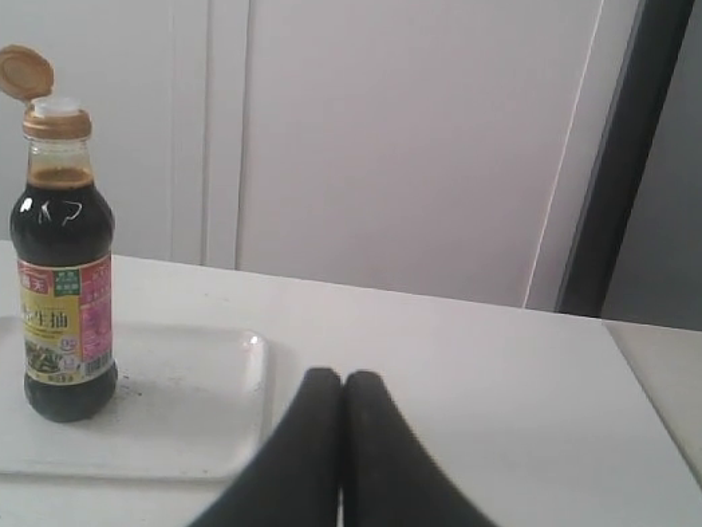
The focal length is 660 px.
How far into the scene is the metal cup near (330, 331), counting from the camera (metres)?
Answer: I can't find the metal cup in this picture.
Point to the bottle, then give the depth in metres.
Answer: (63, 303), 0.456 meters
